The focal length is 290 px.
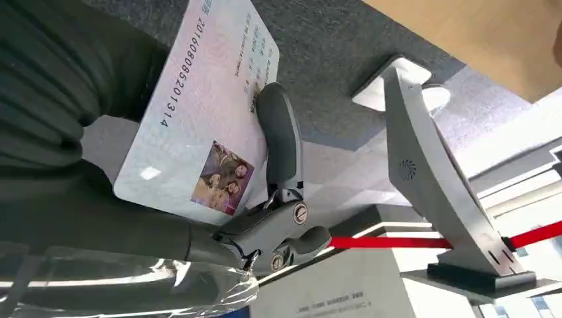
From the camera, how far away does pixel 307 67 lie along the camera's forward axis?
1.33 m

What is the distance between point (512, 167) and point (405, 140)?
2.31 meters

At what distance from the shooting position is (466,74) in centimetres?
154.8

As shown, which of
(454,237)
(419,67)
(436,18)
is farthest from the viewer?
(419,67)

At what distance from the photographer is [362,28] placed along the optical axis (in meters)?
1.18

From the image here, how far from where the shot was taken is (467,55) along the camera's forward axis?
359 mm

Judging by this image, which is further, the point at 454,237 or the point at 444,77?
the point at 444,77

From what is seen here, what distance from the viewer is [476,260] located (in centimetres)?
96.4

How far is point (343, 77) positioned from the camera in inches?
55.89

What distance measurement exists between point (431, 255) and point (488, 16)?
11.193 ft

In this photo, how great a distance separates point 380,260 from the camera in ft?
9.67

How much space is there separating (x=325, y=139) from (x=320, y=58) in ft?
2.26

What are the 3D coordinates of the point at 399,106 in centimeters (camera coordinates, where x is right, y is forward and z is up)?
(54.6, 132.4, 25.1)

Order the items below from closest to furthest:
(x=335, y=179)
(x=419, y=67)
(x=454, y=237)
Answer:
(x=454, y=237) → (x=419, y=67) → (x=335, y=179)

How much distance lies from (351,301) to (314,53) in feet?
9.14

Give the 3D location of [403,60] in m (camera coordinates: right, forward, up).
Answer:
(0.574, 1.336, 0.471)

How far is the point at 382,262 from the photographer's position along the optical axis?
2.93 metres

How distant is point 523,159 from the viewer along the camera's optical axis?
2.73m

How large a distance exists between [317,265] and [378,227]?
929mm

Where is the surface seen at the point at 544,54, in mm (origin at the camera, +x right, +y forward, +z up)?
(358, 387, 145)

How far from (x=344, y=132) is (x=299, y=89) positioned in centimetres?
55.7

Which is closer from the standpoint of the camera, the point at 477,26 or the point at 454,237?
the point at 477,26

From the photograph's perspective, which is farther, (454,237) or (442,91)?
(442,91)
